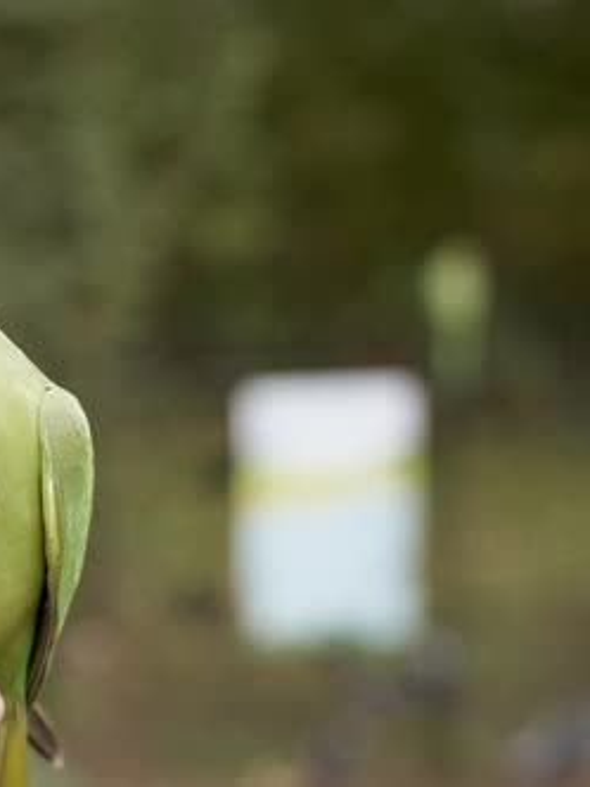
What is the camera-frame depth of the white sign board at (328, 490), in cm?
273.4
